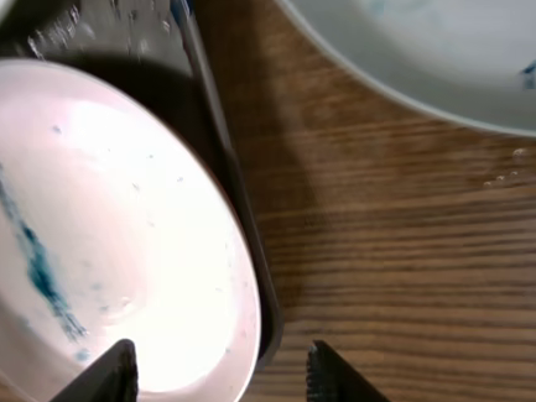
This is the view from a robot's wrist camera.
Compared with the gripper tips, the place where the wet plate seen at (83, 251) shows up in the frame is higher.
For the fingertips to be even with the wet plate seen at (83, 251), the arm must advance 0.098 m.
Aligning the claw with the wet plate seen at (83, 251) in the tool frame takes 0.068 m to the left and 0.028 m down.
